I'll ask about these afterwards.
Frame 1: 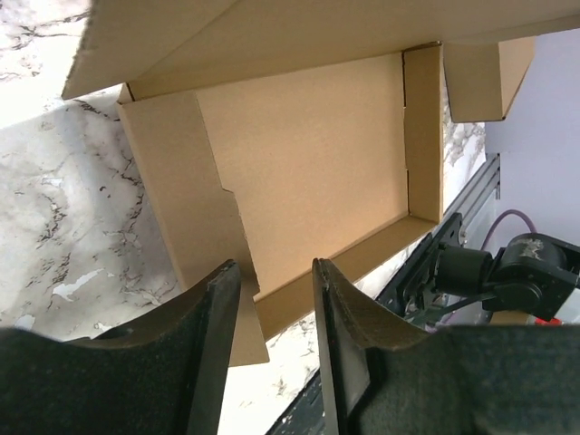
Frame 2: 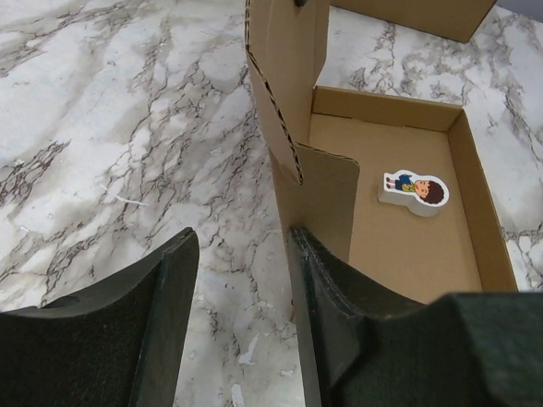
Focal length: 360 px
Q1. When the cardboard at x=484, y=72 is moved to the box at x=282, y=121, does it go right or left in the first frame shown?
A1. Left

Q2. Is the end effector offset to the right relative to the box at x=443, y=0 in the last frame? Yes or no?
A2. No

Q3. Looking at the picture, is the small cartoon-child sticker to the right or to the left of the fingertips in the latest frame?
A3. Right

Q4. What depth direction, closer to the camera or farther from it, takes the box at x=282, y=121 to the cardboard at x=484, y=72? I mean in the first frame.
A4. Farther

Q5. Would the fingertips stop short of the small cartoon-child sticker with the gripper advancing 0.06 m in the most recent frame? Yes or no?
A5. Yes

